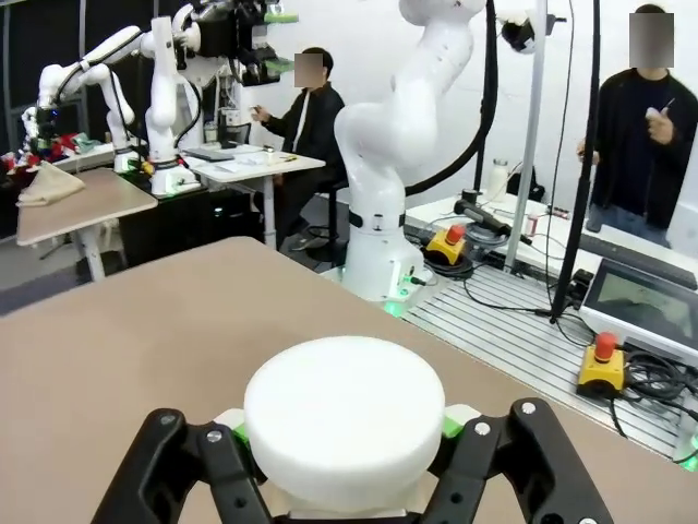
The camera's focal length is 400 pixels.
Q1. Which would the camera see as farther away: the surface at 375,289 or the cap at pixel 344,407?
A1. The surface at 375,289.

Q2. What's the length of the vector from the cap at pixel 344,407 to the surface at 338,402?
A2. ~0.3 centimeters.

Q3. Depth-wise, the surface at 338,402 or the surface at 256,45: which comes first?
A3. The surface at 338,402.

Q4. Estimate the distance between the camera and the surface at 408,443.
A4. ~8.9 centimeters.

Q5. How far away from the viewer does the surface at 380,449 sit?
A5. ~8.7 centimeters.

